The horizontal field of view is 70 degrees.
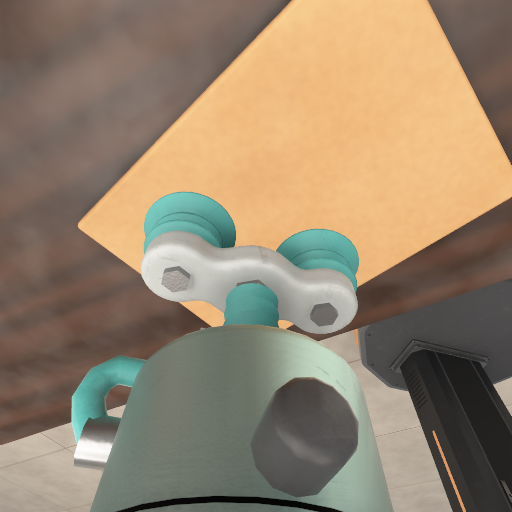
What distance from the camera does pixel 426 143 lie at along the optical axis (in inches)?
7.62

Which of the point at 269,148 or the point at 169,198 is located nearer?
the point at 169,198

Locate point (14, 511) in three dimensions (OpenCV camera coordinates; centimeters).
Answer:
(-161.7, 171.0, 242.1)

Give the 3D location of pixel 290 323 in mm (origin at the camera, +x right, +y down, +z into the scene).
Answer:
(26, 51, 274)

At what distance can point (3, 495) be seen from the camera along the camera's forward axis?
2275 millimetres

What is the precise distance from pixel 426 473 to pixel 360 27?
2430 millimetres

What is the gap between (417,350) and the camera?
100.4 cm

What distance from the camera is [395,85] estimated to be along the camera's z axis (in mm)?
177

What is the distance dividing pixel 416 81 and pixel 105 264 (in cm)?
22.4

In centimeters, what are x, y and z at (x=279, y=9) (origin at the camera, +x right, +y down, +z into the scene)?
(1.1, -11.6, 17.0)

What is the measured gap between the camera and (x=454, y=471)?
0.77m

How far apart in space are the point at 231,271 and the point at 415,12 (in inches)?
5.75

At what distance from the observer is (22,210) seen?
0.23 meters

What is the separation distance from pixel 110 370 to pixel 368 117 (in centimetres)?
17.0

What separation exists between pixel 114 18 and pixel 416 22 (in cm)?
14.0

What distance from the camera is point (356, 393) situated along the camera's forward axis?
0.07 metres

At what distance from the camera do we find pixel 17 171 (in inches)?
8.65

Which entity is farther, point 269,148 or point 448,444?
point 448,444

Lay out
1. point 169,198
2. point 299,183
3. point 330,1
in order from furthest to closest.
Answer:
point 299,183 > point 330,1 > point 169,198

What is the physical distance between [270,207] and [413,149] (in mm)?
84

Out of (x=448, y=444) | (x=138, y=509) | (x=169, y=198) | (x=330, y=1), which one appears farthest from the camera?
(x=448, y=444)

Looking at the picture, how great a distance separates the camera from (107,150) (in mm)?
211

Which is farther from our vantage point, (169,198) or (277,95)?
(277,95)
